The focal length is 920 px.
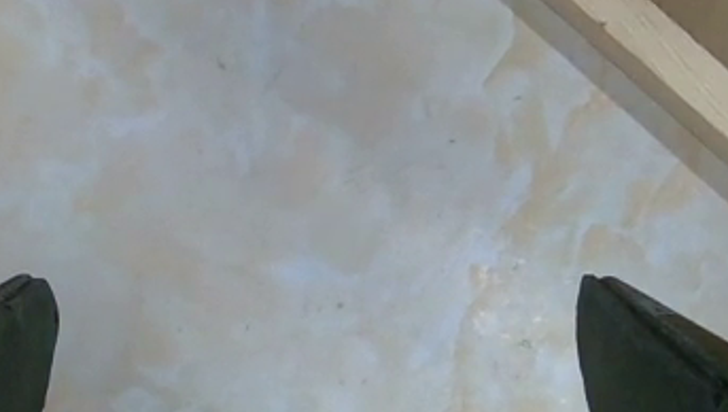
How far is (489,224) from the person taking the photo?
27.9 centimetres

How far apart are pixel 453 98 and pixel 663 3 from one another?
65mm

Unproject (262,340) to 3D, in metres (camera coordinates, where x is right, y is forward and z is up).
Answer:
(-0.031, 0.280, -0.041)

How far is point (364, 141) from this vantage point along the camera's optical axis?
0.905ft

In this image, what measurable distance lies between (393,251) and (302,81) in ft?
0.190

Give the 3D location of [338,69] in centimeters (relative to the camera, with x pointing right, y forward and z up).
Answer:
(-0.8, 27.4, 4.1)

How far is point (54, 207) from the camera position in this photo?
0.276m

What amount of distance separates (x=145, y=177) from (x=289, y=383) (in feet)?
0.251

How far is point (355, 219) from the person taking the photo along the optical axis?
0.911ft

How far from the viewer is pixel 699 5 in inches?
10.45

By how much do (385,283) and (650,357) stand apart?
0.163 meters

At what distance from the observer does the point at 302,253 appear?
0.278 meters

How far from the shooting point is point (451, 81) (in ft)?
0.903

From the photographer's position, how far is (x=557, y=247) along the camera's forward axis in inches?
11.00

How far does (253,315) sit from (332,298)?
0.080 feet

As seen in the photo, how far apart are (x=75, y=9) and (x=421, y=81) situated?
0.350ft

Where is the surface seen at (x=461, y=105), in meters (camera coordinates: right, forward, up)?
(0.029, 0.276, 0.030)

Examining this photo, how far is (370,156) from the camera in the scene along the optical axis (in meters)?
0.276
